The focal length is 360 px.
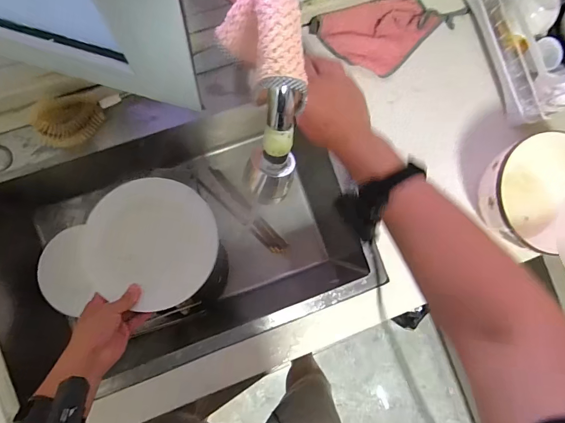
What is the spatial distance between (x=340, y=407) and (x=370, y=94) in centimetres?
123.0

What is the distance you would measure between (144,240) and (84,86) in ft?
0.835

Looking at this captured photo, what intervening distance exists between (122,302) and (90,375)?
0.111 metres

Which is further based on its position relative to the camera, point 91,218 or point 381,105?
point 381,105

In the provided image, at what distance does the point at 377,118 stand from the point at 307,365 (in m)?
0.776

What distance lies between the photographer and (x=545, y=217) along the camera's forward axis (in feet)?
2.247

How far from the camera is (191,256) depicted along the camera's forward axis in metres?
0.582

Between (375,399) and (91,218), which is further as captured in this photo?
(375,399)

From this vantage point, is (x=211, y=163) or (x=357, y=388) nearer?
(x=211, y=163)

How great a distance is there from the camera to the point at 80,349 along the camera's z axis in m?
0.478

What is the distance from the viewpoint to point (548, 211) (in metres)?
0.680

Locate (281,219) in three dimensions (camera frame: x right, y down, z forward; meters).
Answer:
(-0.003, 0.018, 0.814)

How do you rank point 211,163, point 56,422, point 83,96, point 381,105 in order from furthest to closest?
1. point 211,163
2. point 381,105
3. point 83,96
4. point 56,422

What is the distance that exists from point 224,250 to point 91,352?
35.2 cm

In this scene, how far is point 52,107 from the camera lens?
1.759 ft

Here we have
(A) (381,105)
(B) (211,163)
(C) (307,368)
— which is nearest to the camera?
(A) (381,105)

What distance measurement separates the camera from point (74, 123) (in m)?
0.563

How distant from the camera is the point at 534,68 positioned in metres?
0.626

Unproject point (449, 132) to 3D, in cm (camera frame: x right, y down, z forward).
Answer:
(30.6, -14.5, 67.3)

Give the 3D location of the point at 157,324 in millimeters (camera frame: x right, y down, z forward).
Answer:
(-258, 234, 738)

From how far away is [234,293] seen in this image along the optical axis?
31.91 inches

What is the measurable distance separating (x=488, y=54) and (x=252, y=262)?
628 millimetres

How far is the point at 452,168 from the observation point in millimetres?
657
